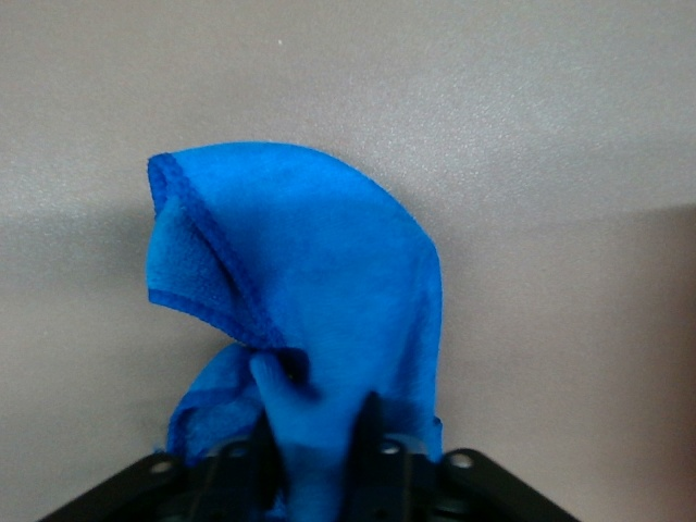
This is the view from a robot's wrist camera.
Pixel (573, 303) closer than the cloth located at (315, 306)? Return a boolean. False
